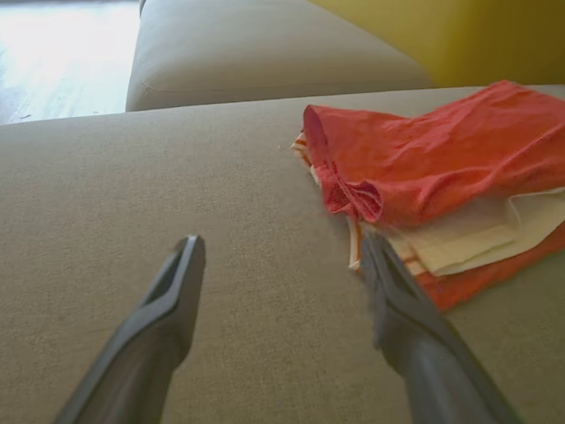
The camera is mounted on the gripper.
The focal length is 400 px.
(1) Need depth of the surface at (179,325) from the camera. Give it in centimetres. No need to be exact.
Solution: It's roughly 8 centimetres from the lens.
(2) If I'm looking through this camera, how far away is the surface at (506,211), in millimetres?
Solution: Estimated at 264 millimetres.
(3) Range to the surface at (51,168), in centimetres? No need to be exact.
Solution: The camera is 34 centimetres from the surface at (51,168).
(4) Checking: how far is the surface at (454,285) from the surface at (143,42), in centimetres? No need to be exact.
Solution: Roughly 85 centimetres in a straight line.
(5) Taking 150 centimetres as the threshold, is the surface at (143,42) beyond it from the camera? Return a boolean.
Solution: False
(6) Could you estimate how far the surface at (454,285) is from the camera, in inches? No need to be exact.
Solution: Depth: 9 inches.
